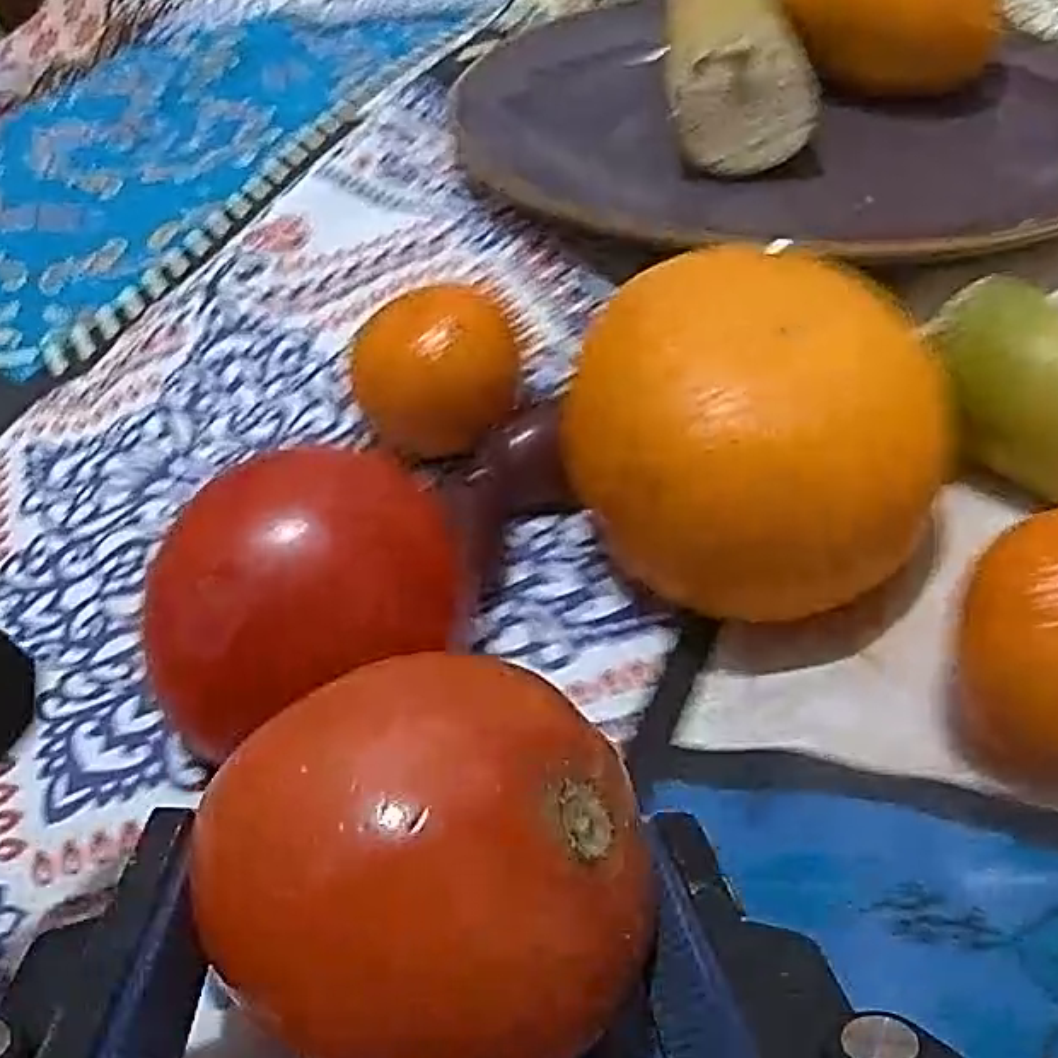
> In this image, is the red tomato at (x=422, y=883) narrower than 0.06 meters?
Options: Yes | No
Yes
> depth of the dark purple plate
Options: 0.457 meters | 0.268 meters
0.268 meters
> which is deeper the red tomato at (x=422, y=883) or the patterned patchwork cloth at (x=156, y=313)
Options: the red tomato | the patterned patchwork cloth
the patterned patchwork cloth
